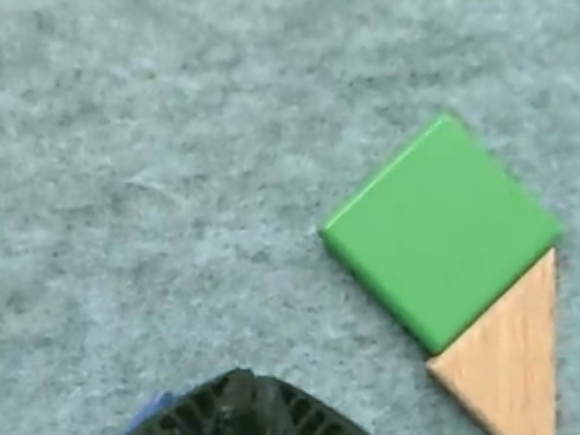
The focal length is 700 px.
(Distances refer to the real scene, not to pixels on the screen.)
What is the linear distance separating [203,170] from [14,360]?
0.055 metres

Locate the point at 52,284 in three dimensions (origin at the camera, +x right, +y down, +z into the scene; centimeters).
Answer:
(-4.9, 1.4, 14.7)

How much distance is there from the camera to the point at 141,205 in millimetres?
149

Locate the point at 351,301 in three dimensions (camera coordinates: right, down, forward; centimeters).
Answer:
(1.3, 1.8, 14.6)

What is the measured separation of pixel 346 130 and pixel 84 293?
0.065m

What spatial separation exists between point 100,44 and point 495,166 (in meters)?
0.087

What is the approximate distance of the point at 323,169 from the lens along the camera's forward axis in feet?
0.491

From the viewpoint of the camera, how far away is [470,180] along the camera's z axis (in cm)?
14.0

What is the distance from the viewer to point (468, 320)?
13.7 centimetres

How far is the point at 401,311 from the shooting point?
13.7 cm

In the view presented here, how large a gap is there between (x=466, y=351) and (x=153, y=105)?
3.25 inches

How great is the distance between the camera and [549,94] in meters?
0.151

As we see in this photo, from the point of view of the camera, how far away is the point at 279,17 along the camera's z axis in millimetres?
154

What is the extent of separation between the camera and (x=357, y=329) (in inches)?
5.71

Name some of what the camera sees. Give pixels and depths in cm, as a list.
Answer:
- green square [442,228]: 13.9 cm
- wood-coloured triangle [513,376]: 13.5 cm
